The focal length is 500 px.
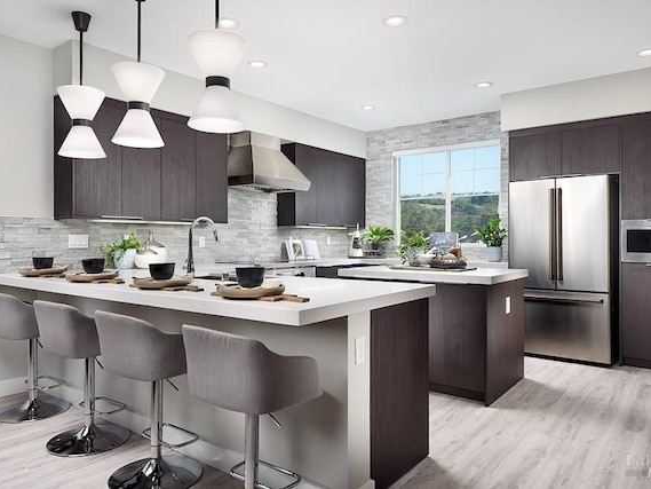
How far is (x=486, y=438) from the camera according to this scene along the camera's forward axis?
9.74 feet

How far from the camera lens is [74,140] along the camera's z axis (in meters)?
3.02

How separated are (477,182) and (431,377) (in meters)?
3.15

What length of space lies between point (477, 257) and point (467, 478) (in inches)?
156

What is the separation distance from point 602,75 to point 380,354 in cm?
392

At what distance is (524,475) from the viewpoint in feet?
8.16

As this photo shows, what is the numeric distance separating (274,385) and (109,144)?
3.02 meters

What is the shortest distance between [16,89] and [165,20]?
134 centimetres

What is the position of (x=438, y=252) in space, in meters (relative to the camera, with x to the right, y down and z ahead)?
(0.93, 0.07, 4.12)

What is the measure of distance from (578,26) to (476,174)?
273 cm

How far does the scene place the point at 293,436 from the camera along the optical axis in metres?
2.28

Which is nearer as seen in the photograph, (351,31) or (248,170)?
(351,31)

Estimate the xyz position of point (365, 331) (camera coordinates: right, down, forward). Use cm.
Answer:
(17, 38, 219)

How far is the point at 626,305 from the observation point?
4640 mm

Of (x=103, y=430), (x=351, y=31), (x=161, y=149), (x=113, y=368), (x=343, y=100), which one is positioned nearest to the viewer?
(x=113, y=368)

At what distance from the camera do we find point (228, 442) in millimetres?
2564

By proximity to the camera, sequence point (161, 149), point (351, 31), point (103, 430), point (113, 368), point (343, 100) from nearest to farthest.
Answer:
point (113, 368) < point (103, 430) < point (351, 31) < point (161, 149) < point (343, 100)

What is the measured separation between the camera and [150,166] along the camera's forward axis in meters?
4.33

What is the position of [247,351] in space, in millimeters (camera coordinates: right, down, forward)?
(-272, 372, 1761)

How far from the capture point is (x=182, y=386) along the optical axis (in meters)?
2.83

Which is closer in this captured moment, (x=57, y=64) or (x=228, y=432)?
(x=228, y=432)

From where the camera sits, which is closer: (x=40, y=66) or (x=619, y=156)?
(x=40, y=66)

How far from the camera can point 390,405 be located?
239 centimetres
